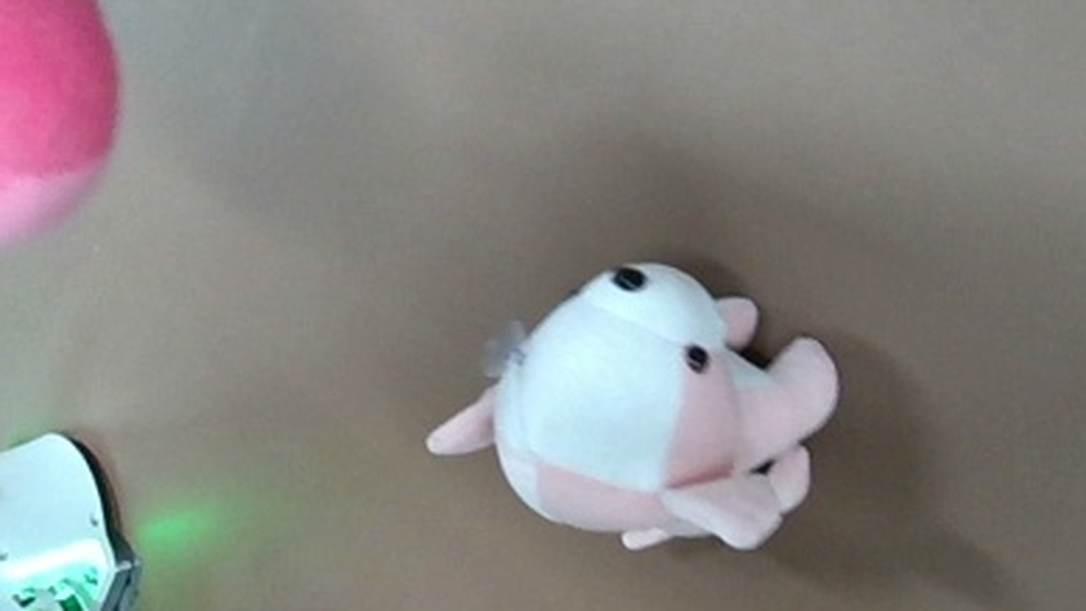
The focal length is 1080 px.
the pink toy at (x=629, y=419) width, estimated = 10.7 cm
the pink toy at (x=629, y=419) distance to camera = 42.3 cm
